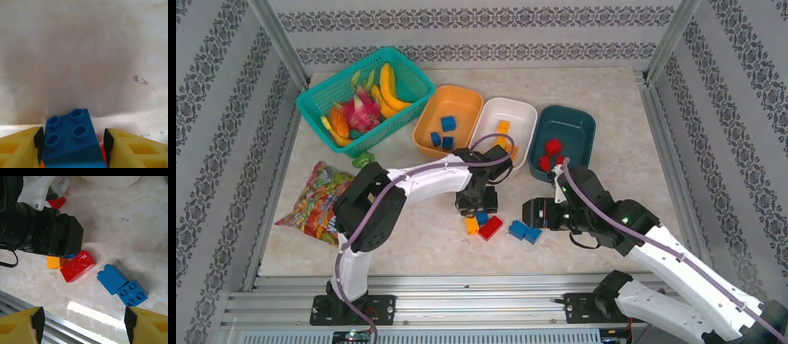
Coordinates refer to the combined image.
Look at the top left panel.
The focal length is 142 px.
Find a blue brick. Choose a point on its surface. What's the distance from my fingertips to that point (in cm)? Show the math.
Where the fingertips would meet: pixel (74, 134), depth ≈ 9.4 cm
Blue brick: pixel (71, 139), depth ≈ 7.8 cm
Forward = object depth − fingertip depth = 7.8 − 9.4 = -1.6 cm
Right of the fingertips ≈ -0.1 cm
Down from the fingertips ≈ -0.3 cm
Distance = √(forward² + right² + down²) = √((-1.6)² + (-0.1)² + (-0.3)²) = 1.6 cm
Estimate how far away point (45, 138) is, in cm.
8.0
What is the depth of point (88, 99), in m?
0.098
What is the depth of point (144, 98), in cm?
10.2
